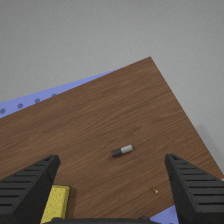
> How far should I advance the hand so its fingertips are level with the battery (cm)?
About 16.2 cm.
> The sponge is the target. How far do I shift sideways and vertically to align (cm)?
12.4 cm left / 21.9 cm down.
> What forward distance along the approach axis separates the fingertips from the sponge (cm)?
About 7.7 cm.
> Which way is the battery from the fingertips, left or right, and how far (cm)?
0.5 cm right.
